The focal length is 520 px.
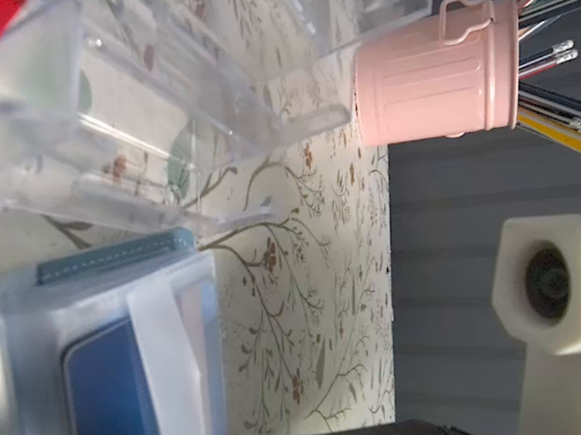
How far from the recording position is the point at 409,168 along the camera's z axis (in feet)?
2.322

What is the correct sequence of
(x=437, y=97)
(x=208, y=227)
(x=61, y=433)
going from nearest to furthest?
(x=61, y=433) → (x=208, y=227) → (x=437, y=97)

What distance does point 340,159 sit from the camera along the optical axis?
16.16 inches

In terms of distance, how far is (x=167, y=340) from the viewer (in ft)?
0.340

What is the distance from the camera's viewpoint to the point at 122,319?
9.1 centimetres

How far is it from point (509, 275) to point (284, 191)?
5.24 inches

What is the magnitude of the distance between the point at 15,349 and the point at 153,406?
0.030 m

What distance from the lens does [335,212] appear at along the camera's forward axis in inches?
15.31

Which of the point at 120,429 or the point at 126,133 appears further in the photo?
the point at 126,133

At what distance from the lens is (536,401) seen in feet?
0.558

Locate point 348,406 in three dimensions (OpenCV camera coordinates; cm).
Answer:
(4.2, 13.4, 39.4)

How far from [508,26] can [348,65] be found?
111mm

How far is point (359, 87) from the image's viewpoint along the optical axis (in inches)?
18.64

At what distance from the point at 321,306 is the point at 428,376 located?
393 millimetres

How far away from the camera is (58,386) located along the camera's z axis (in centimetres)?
7.8

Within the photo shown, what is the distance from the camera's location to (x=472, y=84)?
45.0cm

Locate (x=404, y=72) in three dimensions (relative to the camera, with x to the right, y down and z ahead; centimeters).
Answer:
(8.4, -10.4, 46.2)

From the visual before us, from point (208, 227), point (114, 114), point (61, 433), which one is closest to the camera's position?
point (61, 433)

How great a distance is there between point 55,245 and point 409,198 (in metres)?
0.623

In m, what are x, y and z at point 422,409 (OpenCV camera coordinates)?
(0.160, 0.228, 0.673)

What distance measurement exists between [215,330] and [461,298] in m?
0.593

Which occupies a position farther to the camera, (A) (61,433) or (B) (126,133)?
(B) (126,133)

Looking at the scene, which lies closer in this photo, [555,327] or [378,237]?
[555,327]
